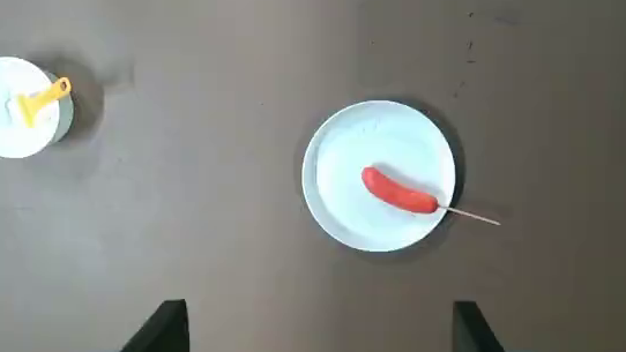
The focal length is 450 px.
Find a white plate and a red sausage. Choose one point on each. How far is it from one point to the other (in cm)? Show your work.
White plate: at (388, 135), depth ~ 54.5 cm
Red sausage: at (399, 195), depth ~ 52.8 cm
Gap across the image ~ 7.2 cm
Depth gap = 54.5 - 52.8 = 1.7 cm
Total distance = sqrt(gap across the image**2 + depth gap**2) = sqrt(7.2**2 + 1.7**2) = 7.4 cm
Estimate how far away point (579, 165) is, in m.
0.544
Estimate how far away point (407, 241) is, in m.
0.550
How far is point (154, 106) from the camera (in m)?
0.557
